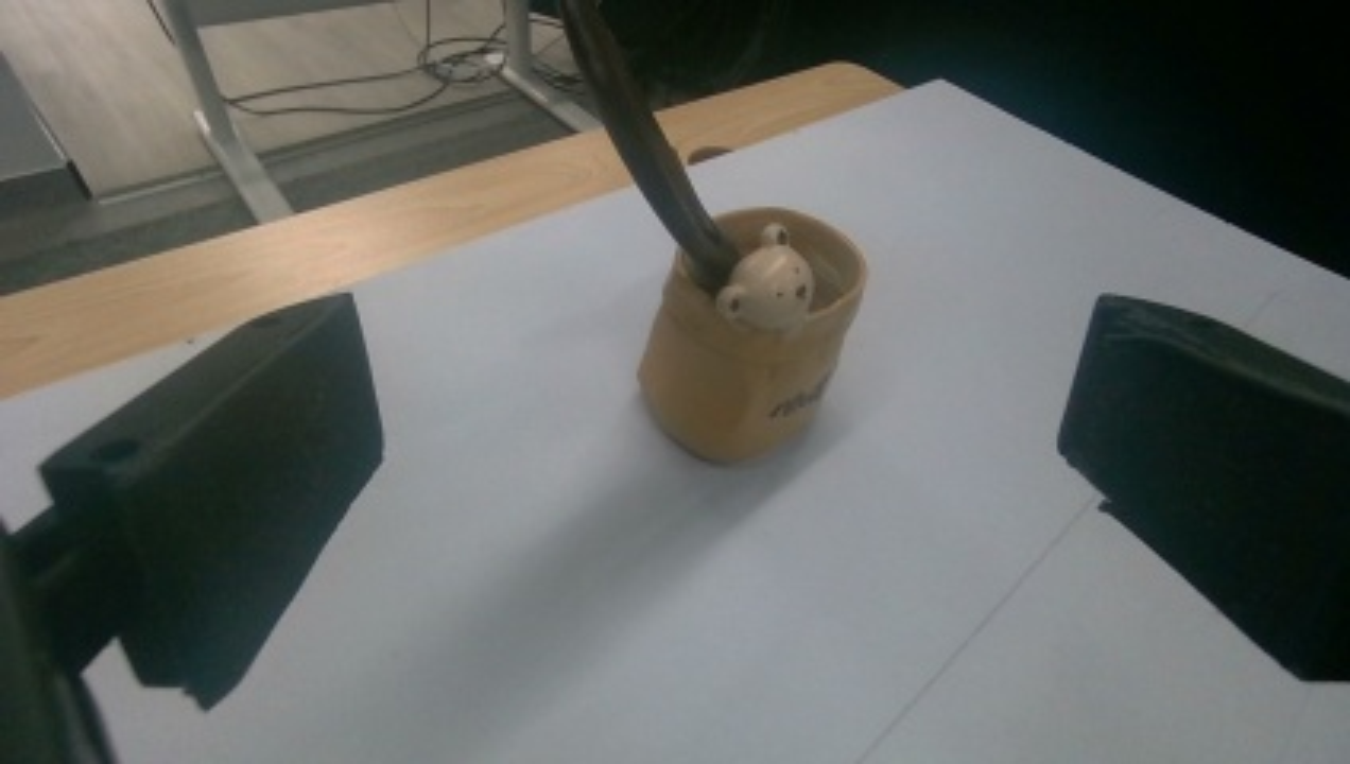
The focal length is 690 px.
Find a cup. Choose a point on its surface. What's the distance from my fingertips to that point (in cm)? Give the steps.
Where the fingertips would meet: at (705, 352), depth: about 10.8 cm
Cup: at (733, 377), depth: about 25.5 cm
Ahead = object depth - fingertip depth = 25.5 - 10.8 = 14.7 cm
Right of the fingertips: about 1.7 cm
Down from the fingertips: about 0.3 cm
Total distance = sqrt(ahead^2 + right^2 + down^2) = sqrt(14.7^2 + 1.7^2 + 0.3^2) = 14.8 cm
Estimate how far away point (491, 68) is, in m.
1.860
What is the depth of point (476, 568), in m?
0.247
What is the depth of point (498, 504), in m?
0.266
